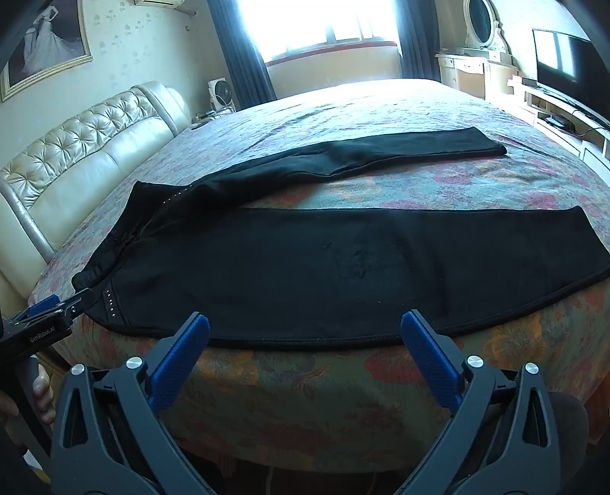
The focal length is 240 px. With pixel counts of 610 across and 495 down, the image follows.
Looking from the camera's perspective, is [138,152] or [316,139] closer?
[316,139]

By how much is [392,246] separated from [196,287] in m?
0.218

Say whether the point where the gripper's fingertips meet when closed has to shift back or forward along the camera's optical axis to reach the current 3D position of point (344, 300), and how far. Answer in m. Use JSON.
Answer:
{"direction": "forward", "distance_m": 0.067}

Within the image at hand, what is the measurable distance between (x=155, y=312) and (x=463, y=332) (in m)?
0.317

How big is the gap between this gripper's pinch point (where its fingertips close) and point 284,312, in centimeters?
7.7

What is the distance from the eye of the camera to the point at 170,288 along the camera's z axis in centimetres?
25.2

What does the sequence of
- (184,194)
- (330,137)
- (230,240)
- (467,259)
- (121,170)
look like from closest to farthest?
(467,259) → (230,240) → (184,194) → (330,137) → (121,170)

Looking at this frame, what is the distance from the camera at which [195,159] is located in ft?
2.321

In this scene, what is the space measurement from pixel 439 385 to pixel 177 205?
0.442m

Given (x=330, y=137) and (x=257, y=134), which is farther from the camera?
(x=257, y=134)

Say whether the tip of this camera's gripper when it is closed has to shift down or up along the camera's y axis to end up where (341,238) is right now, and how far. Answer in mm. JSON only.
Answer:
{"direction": "up", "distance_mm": 48}

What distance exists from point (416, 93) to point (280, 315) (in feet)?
3.459

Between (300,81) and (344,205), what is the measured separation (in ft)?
10.353

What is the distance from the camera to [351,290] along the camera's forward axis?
20.2 cm

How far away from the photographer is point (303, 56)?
2299 mm

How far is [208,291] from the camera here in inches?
9.27

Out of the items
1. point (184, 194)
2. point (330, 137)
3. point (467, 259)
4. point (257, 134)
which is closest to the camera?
point (467, 259)

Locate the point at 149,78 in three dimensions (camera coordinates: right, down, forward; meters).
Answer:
(-1.538, -1.662, 1.410)

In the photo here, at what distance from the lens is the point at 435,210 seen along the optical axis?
0.242 m

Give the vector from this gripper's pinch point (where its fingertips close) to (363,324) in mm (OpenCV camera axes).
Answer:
(43, 23, 45)

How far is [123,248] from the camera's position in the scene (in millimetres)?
368

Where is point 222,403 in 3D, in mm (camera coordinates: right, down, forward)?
(-72, 131, 157)

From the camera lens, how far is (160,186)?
47.0 cm

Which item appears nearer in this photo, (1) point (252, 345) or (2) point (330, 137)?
(1) point (252, 345)

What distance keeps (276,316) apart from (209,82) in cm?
299.1

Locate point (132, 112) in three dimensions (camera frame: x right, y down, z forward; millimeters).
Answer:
(-1250, -977, 1090)

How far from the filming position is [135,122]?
1.125 m
